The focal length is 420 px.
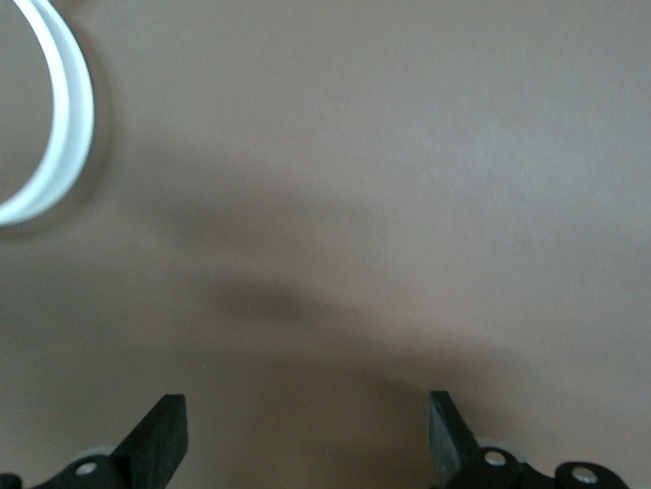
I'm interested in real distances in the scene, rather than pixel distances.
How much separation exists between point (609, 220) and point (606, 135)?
5.1 cm

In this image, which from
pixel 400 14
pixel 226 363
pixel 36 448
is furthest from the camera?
pixel 36 448

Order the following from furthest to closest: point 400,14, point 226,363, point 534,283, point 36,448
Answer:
point 36,448 > point 226,363 > point 534,283 > point 400,14

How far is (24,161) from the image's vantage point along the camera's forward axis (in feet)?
0.857

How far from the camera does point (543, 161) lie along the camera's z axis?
0.793 ft

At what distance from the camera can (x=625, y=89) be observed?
232 millimetres

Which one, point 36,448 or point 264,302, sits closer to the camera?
point 264,302

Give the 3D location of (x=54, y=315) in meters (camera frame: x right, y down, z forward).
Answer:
(-0.181, 0.048, 0.279)

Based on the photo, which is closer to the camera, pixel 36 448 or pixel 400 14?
pixel 400 14

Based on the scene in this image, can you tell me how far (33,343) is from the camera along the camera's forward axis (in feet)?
0.932

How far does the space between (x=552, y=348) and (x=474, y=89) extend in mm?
170

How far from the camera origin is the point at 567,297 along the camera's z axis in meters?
0.255

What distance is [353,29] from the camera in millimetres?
236

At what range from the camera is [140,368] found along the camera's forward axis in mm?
283

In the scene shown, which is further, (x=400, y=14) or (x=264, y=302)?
(x=264, y=302)

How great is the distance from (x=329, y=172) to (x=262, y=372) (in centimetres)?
13.9

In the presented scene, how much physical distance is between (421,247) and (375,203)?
40 millimetres

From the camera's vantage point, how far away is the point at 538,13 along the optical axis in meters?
0.228

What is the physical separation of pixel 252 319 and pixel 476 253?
0.489ft

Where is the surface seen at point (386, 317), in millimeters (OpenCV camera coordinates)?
(40, 47, 265)

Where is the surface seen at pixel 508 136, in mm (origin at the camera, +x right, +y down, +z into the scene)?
(108, -64, 241)

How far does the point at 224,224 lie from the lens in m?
0.261

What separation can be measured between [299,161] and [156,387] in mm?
182
